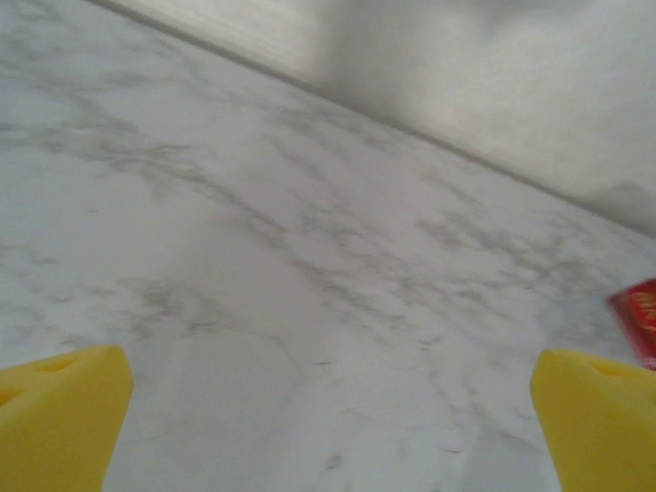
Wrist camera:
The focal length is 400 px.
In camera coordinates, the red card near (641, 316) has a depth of 41.8 cm.
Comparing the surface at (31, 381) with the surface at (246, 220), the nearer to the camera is the surface at (31, 381).
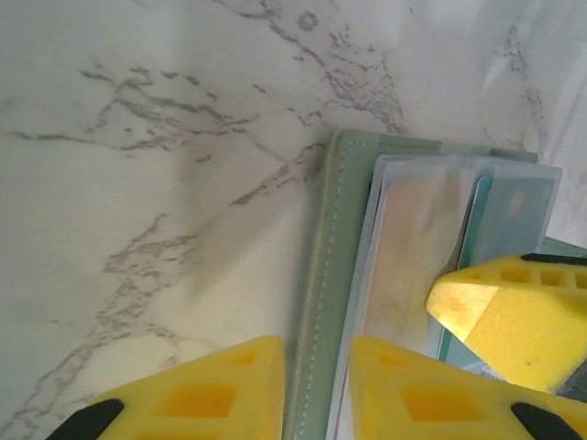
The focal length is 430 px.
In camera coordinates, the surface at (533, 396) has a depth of 6.3 cm.
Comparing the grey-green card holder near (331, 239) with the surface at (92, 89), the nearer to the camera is the surface at (92, 89).
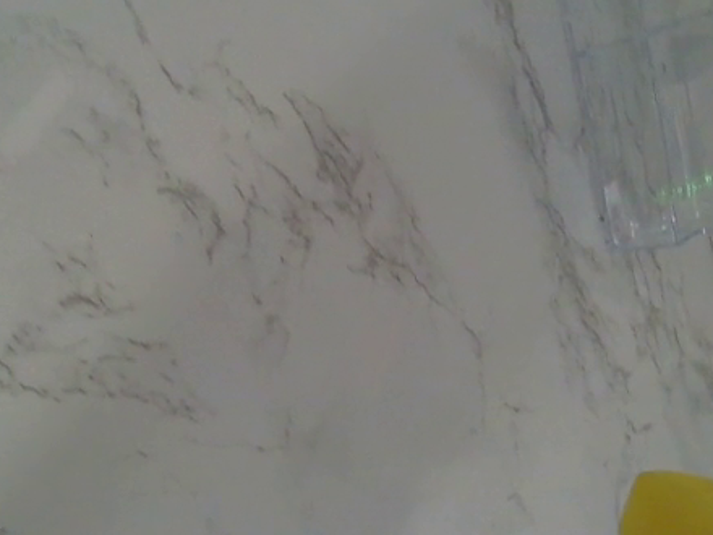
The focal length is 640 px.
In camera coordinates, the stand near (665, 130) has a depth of 37.4 cm.
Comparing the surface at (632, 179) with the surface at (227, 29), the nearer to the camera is the surface at (227, 29).
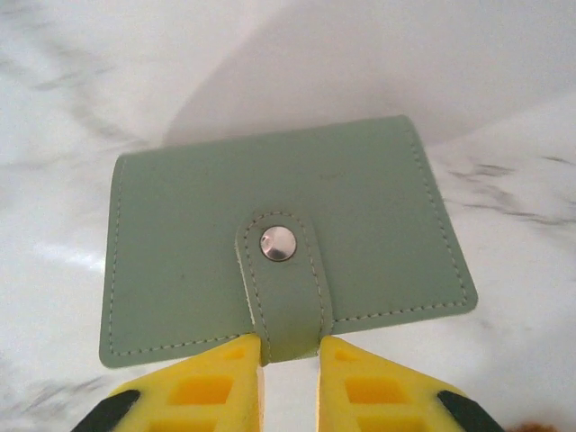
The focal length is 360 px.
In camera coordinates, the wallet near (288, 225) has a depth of 10.5 cm.
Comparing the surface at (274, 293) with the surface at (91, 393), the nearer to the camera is the surface at (274, 293).
